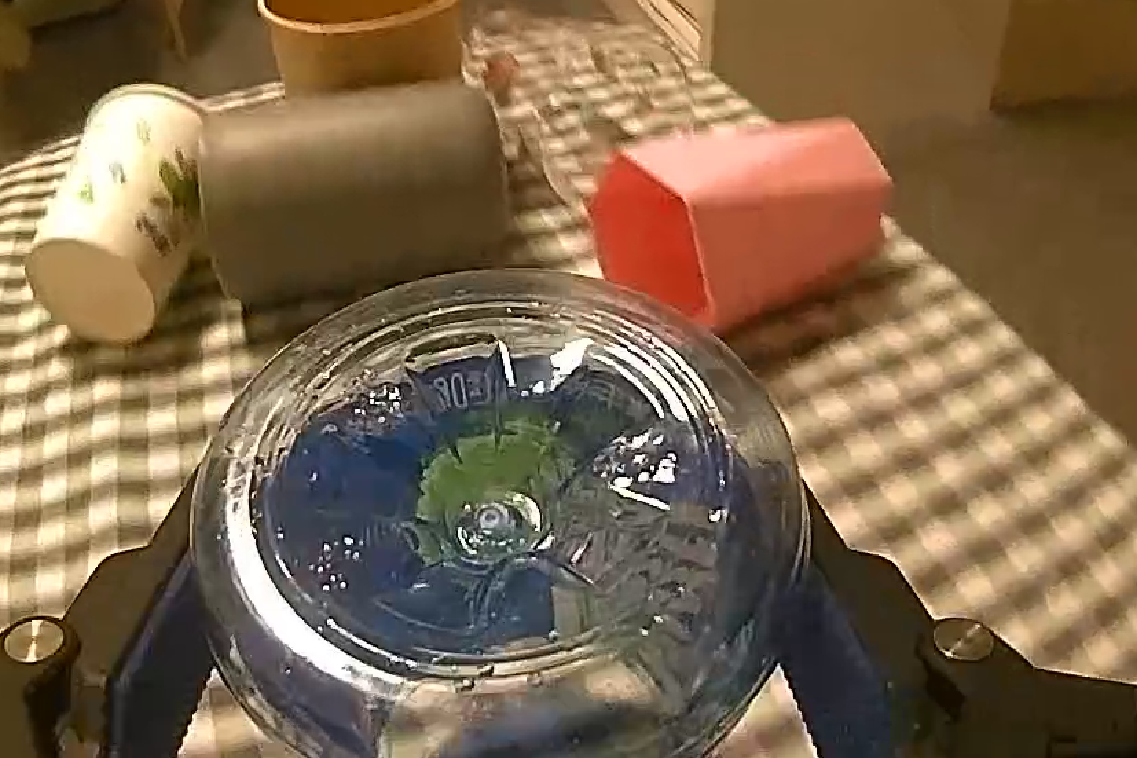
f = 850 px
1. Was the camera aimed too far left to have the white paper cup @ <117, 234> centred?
No.
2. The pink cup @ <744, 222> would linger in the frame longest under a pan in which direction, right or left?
Right.
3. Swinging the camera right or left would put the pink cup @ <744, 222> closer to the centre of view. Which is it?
Right.
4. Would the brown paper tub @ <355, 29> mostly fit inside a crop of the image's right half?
No.
